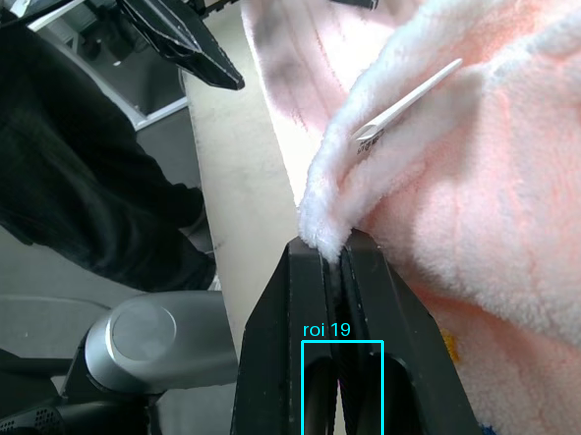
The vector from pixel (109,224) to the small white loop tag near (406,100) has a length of 76.2 cm.
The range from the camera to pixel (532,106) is 7.9 cm.
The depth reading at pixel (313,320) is 6.5 cm.
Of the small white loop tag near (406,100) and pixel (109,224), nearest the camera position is the small white loop tag near (406,100).
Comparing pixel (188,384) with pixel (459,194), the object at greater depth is pixel (188,384).
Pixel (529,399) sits 7.7 cm from the camera.
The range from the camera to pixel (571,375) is 7.4 cm.
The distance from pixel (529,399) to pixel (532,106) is 6.0 cm.
